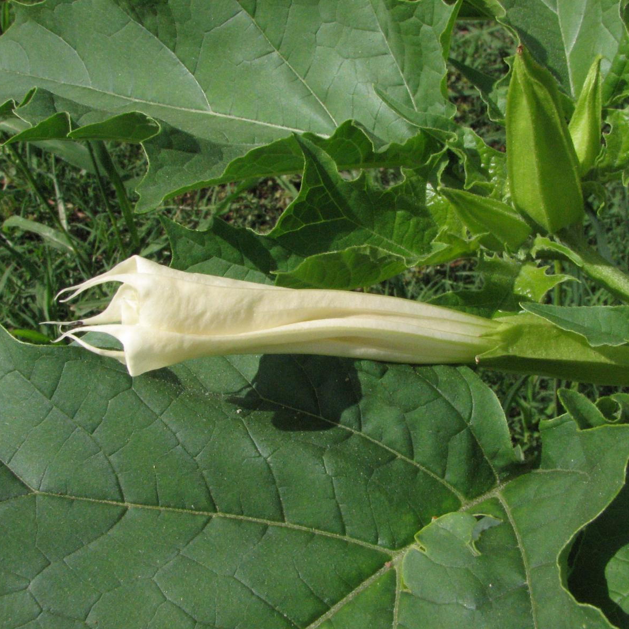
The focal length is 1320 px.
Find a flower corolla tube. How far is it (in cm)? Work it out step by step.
Pixel: (267, 321)
Endpoints: (59, 293), (495, 341)
Apparent span = sqrt((495 - 59)**2 + (341 - 293)**2) = 439 px
Physical span ~ 6.0 cm
Depth = focal length * physical span / apparent span = 1320 * 6.0 / 439 = 18.0 cm
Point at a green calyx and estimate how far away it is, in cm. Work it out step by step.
Pixel: (541, 148)
Endpoints: (522, 48), (554, 232)
Apparent span = sqrt((554 - 522)**2 + (232 - 48)**2) = 187 px
Physical span ~ 2.7 cm
Depth = focal length * physical span / apparent span = 1320 * 2.7 / 187 = 19.1 cm
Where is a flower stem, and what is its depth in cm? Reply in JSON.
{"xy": [608, 273], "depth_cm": 20.1}
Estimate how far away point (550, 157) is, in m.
0.190
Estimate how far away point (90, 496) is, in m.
0.175
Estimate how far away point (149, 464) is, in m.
0.179
